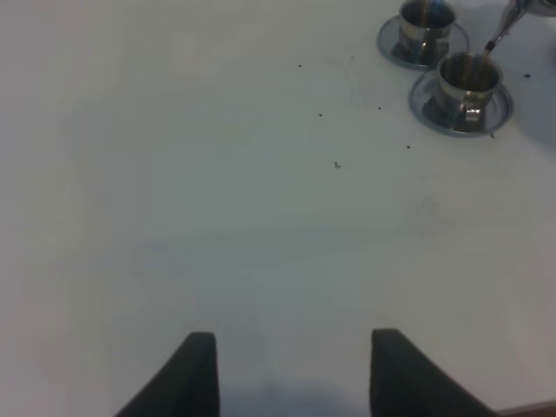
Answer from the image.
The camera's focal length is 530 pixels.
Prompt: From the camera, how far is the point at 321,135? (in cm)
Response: 52.7

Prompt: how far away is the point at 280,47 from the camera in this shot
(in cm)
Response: 62.4

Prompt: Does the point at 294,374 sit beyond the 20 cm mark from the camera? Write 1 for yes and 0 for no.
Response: 1

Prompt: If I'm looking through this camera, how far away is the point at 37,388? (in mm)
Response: 370

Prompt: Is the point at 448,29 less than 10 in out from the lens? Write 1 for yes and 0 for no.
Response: 0

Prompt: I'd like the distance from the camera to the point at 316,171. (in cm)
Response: 49.6

